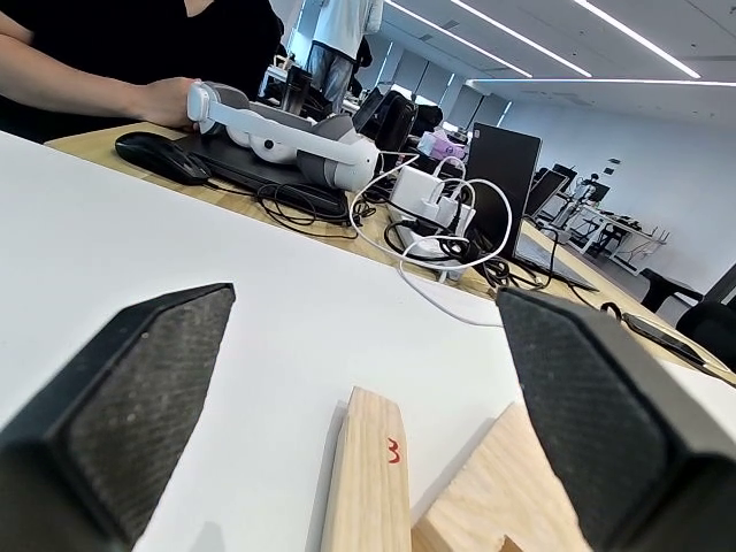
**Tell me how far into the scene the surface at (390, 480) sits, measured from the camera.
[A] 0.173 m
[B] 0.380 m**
A

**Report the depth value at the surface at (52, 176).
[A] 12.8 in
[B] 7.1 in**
A

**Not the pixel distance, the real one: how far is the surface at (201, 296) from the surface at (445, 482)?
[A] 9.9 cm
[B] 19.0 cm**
B

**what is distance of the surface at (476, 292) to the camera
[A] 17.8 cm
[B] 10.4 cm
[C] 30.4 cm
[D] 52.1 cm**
D

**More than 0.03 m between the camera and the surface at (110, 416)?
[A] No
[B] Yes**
B

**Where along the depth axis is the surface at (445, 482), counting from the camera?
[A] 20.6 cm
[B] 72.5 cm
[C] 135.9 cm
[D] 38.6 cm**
A

